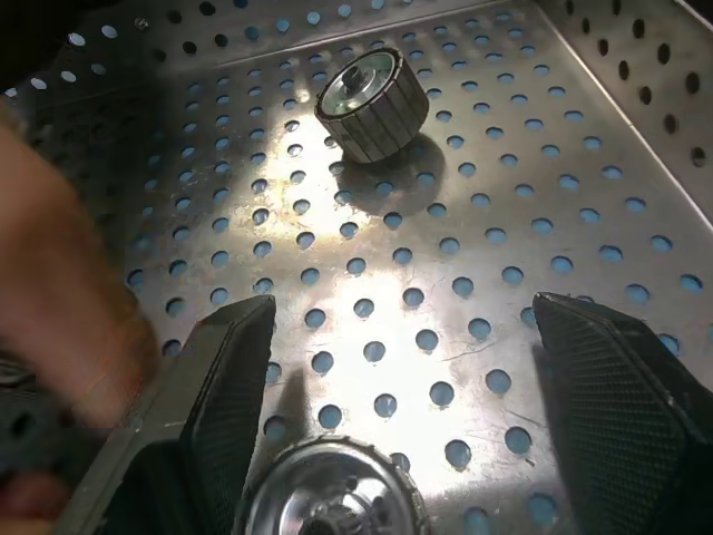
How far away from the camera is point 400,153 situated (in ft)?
0.557

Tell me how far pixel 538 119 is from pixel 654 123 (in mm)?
39

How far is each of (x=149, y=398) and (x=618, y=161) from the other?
159mm

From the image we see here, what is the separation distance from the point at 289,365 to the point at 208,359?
0.201 ft

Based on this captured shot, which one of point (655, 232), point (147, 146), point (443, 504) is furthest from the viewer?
point (147, 146)

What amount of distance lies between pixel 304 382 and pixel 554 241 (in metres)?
0.089

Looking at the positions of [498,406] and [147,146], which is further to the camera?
[147,146]

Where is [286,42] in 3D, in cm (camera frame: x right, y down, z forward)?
(-3.3, -11.5, 22.0)

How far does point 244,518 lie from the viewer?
0.329ft

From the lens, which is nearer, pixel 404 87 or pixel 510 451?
pixel 510 451

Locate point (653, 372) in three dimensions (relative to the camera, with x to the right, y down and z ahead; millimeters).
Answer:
(46, 16, 66)

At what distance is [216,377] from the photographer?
0.068 metres

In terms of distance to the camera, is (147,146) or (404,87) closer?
(404,87)

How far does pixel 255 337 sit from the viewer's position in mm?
90

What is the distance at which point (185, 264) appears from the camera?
15.8 centimetres

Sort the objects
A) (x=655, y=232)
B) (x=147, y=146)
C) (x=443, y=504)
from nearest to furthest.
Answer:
(x=443, y=504) → (x=655, y=232) → (x=147, y=146)

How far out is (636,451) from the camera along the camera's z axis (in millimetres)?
67

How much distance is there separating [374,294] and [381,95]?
63mm

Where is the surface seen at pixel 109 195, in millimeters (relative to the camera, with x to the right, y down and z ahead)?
(-101, -31, 182)

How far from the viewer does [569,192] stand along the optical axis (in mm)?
147

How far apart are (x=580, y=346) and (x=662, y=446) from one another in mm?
25

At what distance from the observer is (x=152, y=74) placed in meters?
0.225

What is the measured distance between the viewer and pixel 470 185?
0.157 meters
